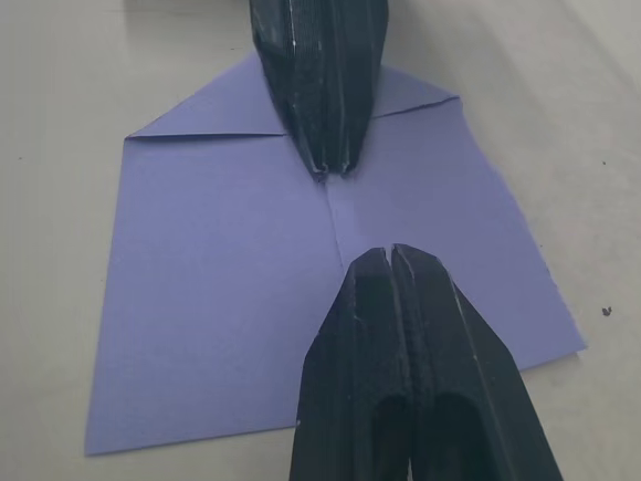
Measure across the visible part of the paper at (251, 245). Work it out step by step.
Real span ≈ 10.2 cm
Edge pixels: (107, 282), (502, 183)
Span in the image = sqrt((502 - 107)^2 + (282 - 183)^2) = 407 px
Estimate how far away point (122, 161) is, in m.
0.106
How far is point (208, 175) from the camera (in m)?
0.108
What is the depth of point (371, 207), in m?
0.111
